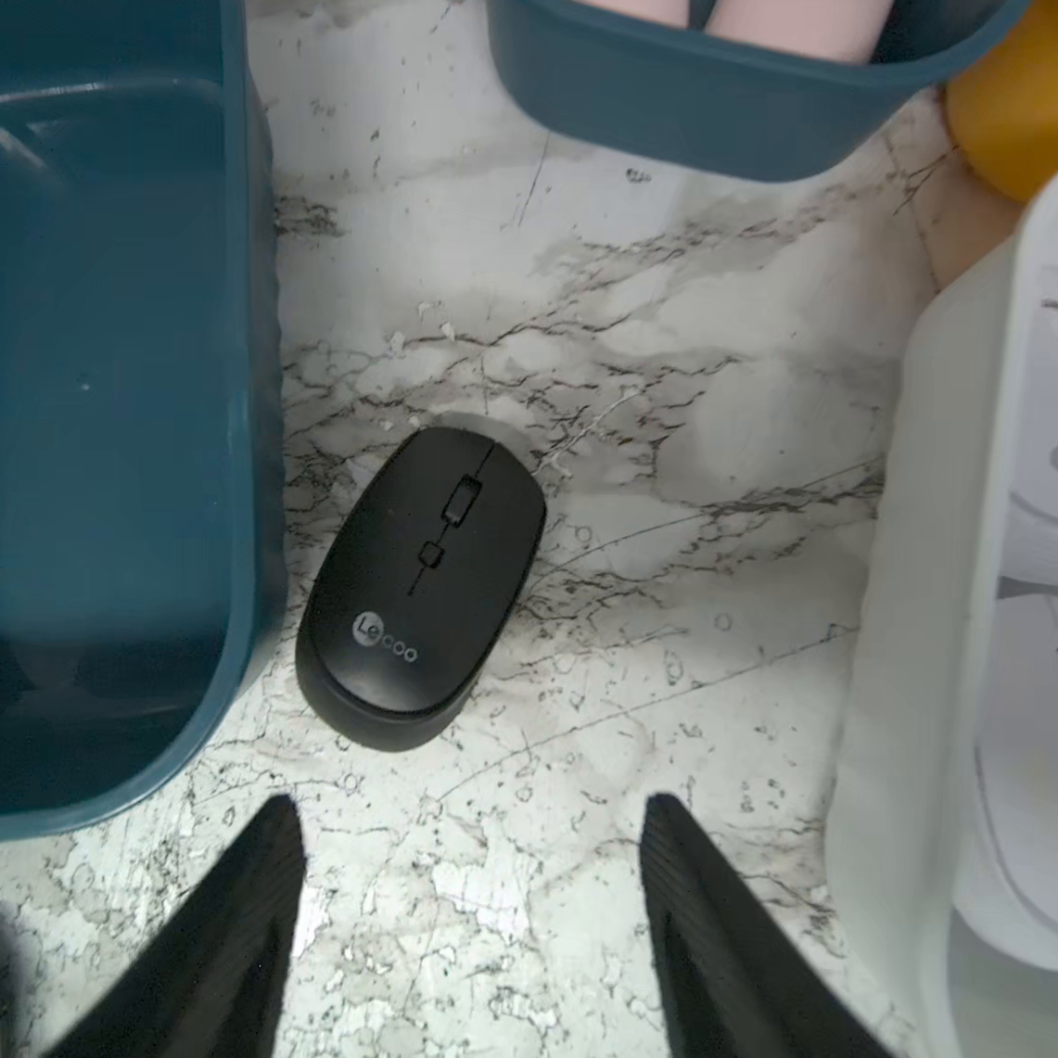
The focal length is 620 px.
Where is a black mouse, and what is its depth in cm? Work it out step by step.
Location: (419, 592)
Opposite edges: (334, 542), (502, 629)
Span in the image = sqrt((502 - 334)^2 + (629 - 542)^2) = 189 px
Real span ≈ 5.8 cm
Distance from the camera = focal length * real span / span in the image = 620 * 5.8 / 189 = 19.0 cm
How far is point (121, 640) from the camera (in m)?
0.214
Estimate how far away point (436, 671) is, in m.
0.183
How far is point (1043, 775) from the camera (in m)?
0.175
